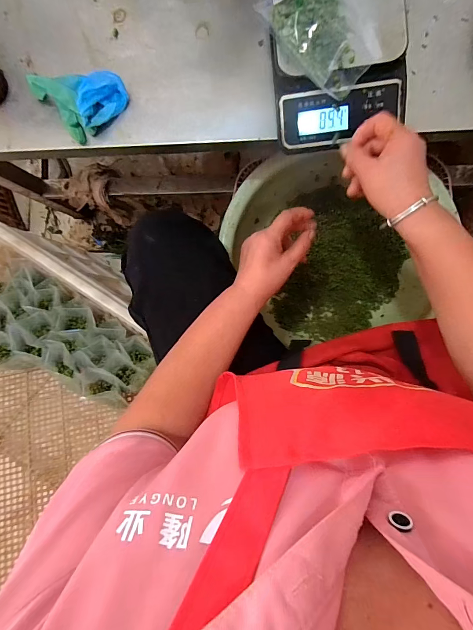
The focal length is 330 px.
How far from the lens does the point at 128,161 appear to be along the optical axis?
2.989 ft

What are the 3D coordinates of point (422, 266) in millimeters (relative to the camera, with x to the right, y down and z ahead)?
(192, -50, 341)

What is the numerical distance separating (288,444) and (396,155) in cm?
29.2

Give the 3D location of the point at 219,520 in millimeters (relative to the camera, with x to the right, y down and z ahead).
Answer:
(-10, 116, 186)

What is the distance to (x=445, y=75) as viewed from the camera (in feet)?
1.35

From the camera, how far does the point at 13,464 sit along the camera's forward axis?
0.62 m

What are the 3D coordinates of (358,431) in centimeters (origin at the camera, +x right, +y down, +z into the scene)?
(8.1, 7.8, 22.2)

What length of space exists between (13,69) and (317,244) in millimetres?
551

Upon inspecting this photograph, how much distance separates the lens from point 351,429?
22.5 cm

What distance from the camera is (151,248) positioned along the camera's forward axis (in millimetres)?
426

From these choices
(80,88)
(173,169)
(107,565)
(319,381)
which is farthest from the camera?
(173,169)

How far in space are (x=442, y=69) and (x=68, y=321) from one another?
708 millimetres

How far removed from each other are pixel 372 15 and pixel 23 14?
0.49m

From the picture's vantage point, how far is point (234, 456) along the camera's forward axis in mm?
221

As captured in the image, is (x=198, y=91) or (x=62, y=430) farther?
(x=62, y=430)

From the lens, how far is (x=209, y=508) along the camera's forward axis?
0.19 metres

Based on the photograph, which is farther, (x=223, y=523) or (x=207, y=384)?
(x=207, y=384)

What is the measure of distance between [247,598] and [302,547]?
3.1 cm

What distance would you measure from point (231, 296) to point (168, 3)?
0.42 meters

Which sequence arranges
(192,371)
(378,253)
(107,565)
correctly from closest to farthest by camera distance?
(107,565) → (192,371) → (378,253)

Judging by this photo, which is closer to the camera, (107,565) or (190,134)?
(107,565)

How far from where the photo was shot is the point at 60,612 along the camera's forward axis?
0.15m

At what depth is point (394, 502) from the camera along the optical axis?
18.3 cm
